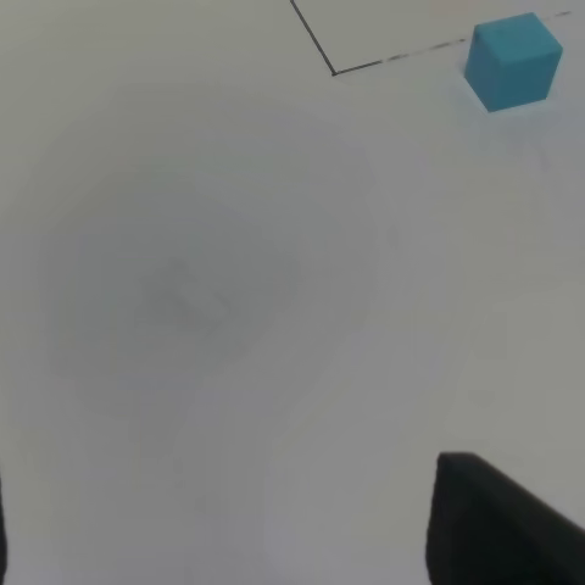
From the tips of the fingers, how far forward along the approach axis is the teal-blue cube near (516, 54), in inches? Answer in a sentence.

The along-axis distance from the fingertips to the teal-blue cube near (516, 54) works out to 13.4 inches.

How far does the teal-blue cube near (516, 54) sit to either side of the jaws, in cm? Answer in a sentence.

The side-to-side move that centers the gripper on the teal-blue cube near (516, 54) is 17.7 centimeters right.

